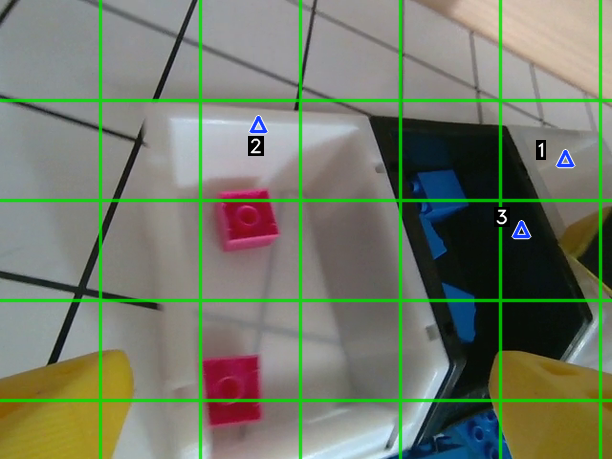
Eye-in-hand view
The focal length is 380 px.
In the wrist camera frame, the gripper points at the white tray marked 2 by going up.
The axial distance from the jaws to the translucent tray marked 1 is two hundred sixty-five millimetres.
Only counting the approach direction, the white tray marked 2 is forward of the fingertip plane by one hundred forty-four millimetres.
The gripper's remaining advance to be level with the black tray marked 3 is one hundred sixty-one millimetres.
